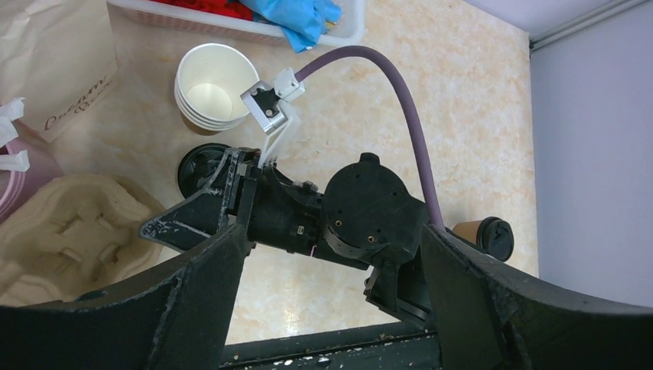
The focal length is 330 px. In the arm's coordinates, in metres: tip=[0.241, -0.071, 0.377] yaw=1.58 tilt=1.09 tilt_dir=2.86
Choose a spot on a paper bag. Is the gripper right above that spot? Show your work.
Paper bag: at (58, 52)
Spot straight below the gripper: (210, 231)
Error right in the picture: about -0.150 m
Error up in the picture: about 0.142 m
Picture right, in the arm's axes = (cos(yaw), sin(yaw)) = (cos(1.58), sin(1.58)) = (-0.009, 1.000)
Picture up, in the arm's axes = (-sin(yaw), cos(yaw)) = (-1.000, -0.009)
Move = error right * picture right + error up * picture up = -0.150 * (-0.009, 1.000) + 0.142 * (-1.000, -0.009) = (-0.141, -0.151) m
Target = tip + move = (0.241, -0.071) + (-0.141, -0.151) = (0.100, -0.222) m
Length of the move = sqrt((-0.141)^2 + (-0.151)^2) = 0.207 m
Lined up (within 0.02 m)? 0.207 >= 0.02, so no
